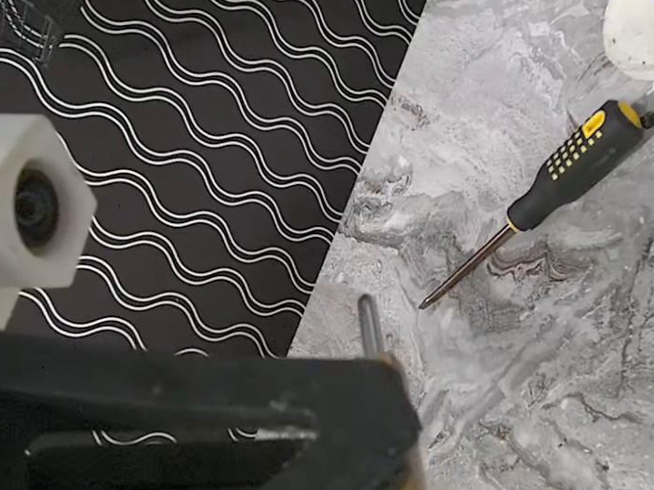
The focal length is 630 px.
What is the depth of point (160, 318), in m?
0.601
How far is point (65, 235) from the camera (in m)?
0.154
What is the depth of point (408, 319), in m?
0.468
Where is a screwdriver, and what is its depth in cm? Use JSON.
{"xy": [610, 136], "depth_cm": 34.1}
